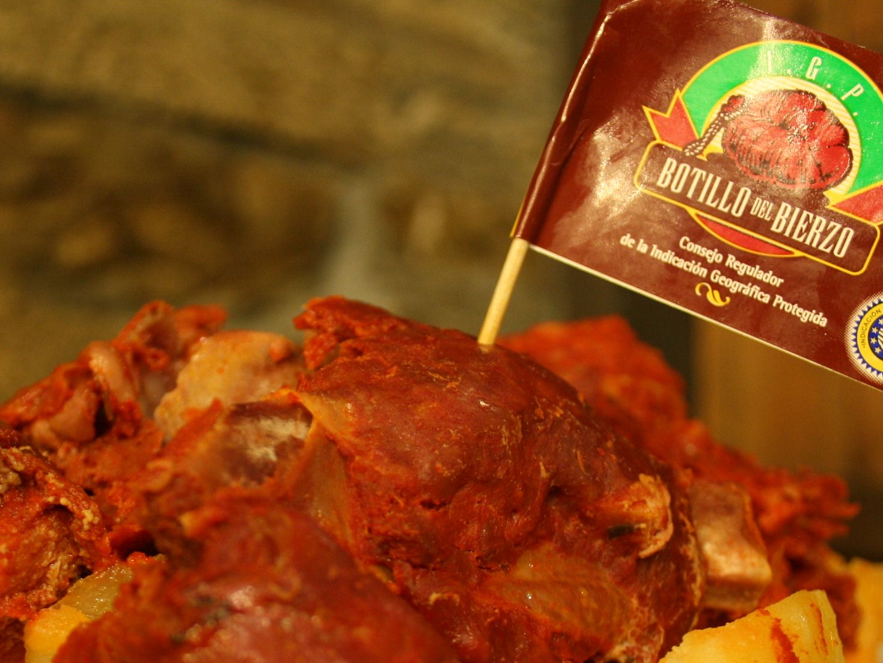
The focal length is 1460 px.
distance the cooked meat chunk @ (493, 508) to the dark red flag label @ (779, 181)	80 mm
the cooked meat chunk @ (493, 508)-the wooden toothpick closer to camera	the cooked meat chunk
